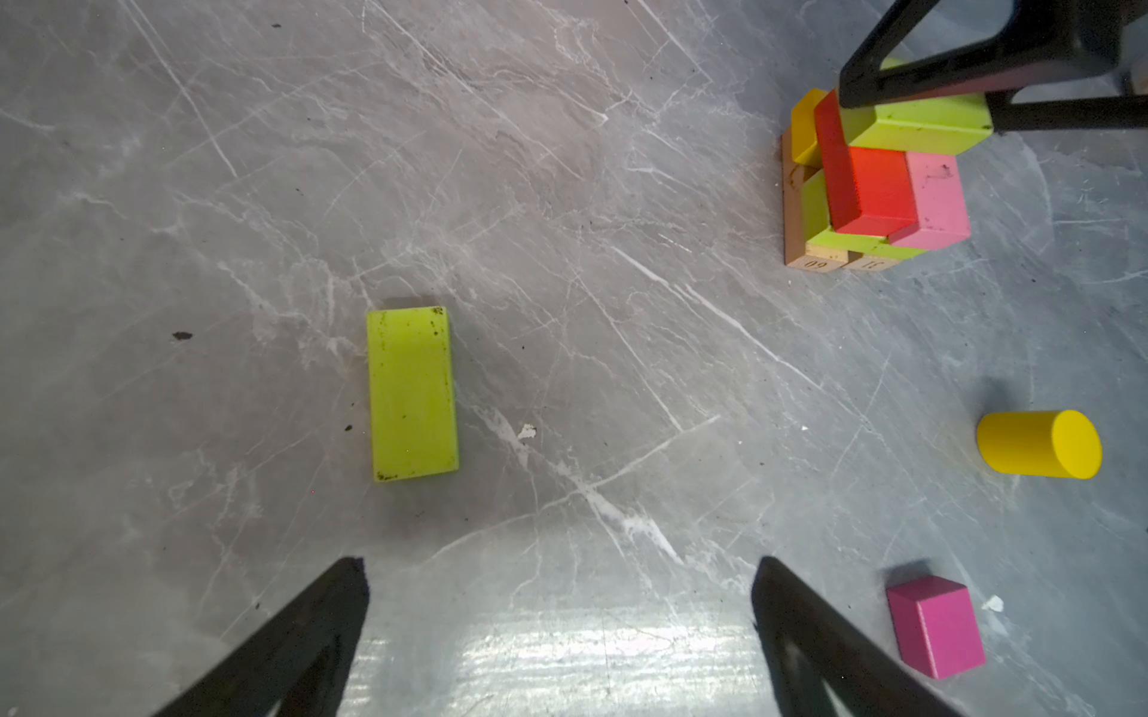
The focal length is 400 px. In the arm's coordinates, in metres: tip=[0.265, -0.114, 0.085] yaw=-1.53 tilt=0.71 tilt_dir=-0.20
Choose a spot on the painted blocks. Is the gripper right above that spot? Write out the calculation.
Painted blocks: at (877, 186)
Going straight down, the gripper lands at: (520, 524)
Offset right in the image ≈ 0.147 m
Offset up in the image ≈ 0.131 m
Image right, in the arm's axes = (cos(yaw), sin(yaw)) = (cos(-1.53), sin(-1.53)) = (0.041, -0.999)
Image up, in the arm's axes = (-sin(yaw), cos(yaw)) = (0.999, 0.041)
Move = offset right * image right + offset up * image up = 0.147 * (0.041, -0.999) + 0.131 * (0.999, 0.041) = (0.137, -0.141) m
New position = tip + move = (0.265, -0.114) + (0.137, -0.141) = (0.402, -0.255) m
Length of the move = sqrt(0.137^2 + (-0.141)^2) = 0.197 m
Lined up (within 0.02 m)? 0.197 >= 0.02, so no
